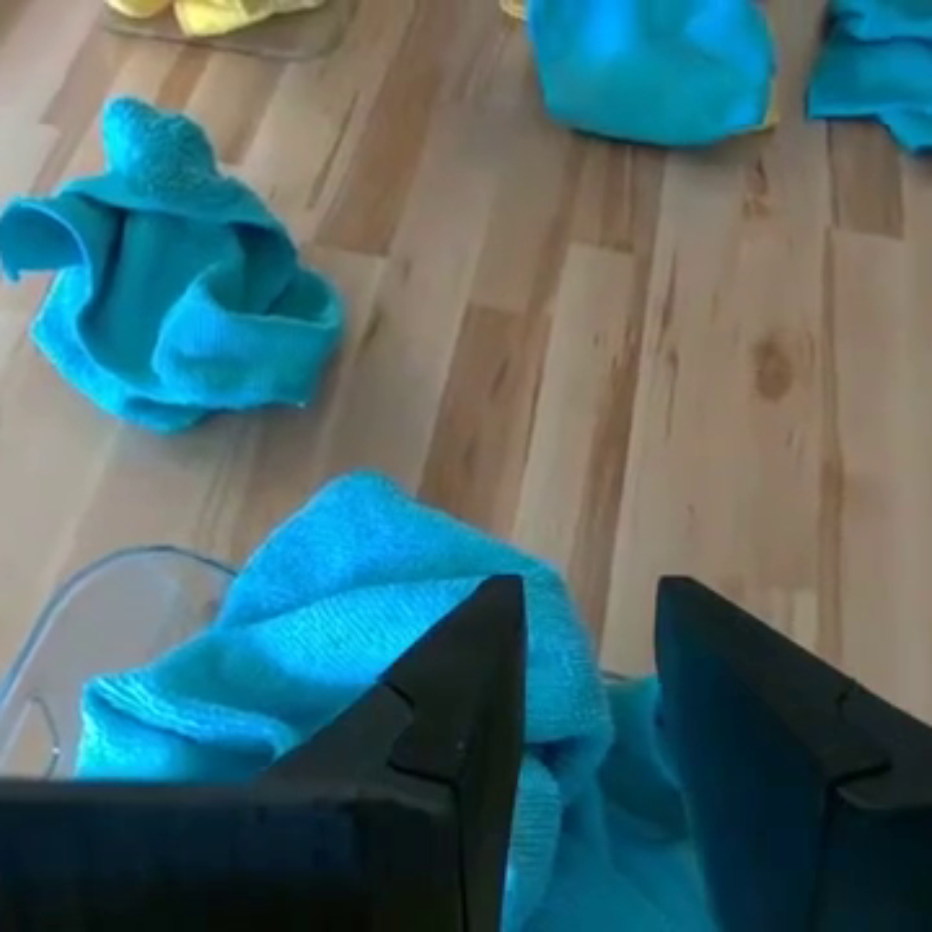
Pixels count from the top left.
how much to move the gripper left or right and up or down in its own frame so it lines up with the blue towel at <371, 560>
Left: 5.4 cm, down: 5.0 cm.
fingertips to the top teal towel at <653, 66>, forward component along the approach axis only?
40.4 cm.
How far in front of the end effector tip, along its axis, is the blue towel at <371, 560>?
12.1 cm.
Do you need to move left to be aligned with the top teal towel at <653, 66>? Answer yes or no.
No.
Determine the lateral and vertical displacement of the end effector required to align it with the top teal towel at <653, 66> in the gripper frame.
Right: 5.9 cm, up: 10.9 cm.
